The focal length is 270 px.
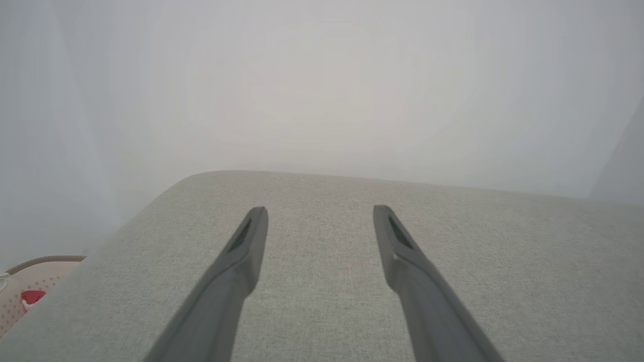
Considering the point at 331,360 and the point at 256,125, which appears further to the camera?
the point at 256,125

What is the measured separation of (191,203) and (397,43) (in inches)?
19.84

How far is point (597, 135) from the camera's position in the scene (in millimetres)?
626

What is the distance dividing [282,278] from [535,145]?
2.298ft

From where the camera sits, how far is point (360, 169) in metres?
0.696

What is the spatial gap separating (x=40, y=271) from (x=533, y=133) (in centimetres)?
118.4

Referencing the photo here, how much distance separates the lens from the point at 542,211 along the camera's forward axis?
0.424 m

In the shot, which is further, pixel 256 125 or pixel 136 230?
pixel 256 125

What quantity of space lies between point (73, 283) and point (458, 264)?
428 millimetres

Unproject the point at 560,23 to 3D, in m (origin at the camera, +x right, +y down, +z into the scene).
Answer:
(0.490, -0.324, 0.507)

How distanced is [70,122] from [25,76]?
13.2 centimetres

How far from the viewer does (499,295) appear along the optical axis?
0.924 feet

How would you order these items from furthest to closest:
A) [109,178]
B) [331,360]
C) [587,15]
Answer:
[109,178], [587,15], [331,360]

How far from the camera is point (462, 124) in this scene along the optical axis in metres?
0.627

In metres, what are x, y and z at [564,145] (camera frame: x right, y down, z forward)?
(0.608, -0.088, 0.641)

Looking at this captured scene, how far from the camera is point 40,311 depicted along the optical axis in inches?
9.64

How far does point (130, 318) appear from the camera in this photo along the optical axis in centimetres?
24.3

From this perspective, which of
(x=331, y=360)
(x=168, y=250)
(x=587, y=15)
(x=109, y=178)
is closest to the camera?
(x=331, y=360)

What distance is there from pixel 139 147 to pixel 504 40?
0.903 m

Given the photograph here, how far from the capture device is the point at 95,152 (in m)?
0.683

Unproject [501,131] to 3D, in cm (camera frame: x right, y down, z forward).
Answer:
(43.4, -11.9, 63.0)

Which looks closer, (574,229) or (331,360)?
(331,360)

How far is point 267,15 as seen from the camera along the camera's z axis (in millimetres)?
527
